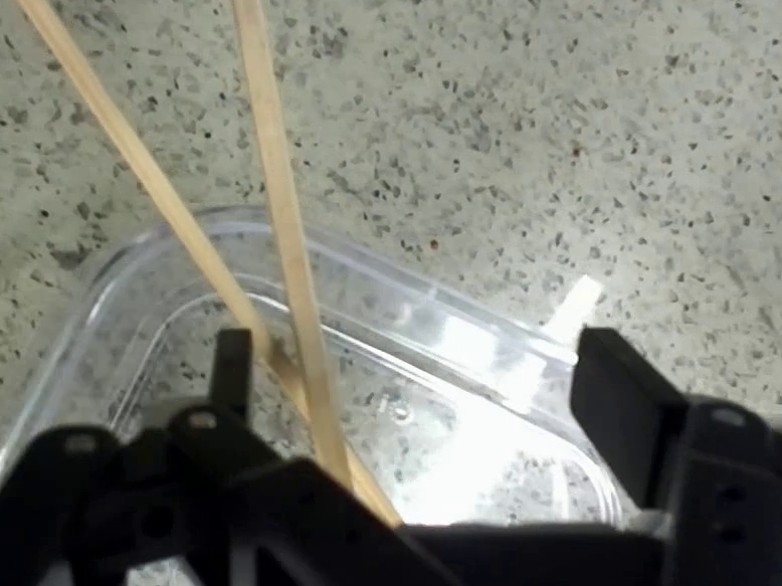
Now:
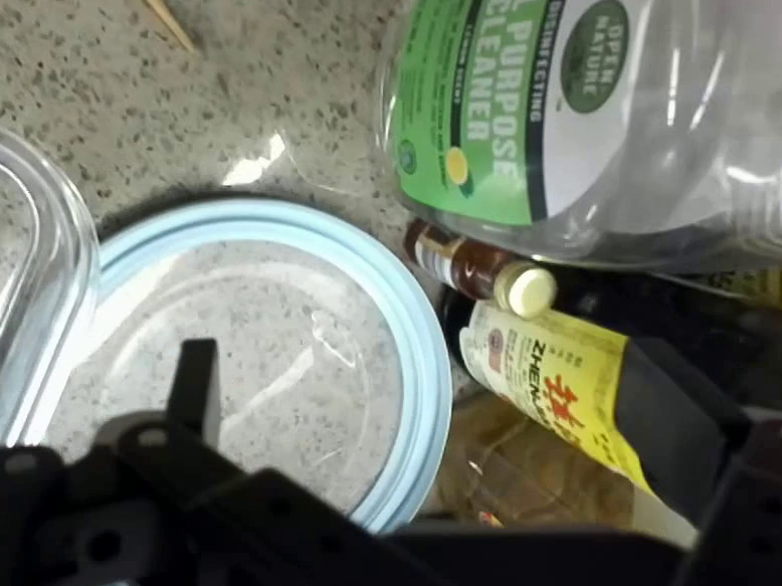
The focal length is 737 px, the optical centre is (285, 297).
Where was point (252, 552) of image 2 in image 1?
on the gripper
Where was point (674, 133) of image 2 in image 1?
out of view
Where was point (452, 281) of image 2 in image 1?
out of view
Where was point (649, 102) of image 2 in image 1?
out of view
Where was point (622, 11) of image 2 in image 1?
out of view
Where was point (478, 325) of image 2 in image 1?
out of view
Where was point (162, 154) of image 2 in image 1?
hidden
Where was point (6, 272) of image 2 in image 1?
hidden
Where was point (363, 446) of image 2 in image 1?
out of view
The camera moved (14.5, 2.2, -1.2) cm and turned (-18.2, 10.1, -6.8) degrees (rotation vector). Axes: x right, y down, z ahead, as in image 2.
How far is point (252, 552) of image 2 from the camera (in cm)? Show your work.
In image 1: it moves with the camera, so can't triangulate
Estimated depth ≈ 8.6 cm
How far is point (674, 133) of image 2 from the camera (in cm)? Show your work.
In image 1: out of view, so can't triangulate
Estimated depth ≈ 19.6 cm
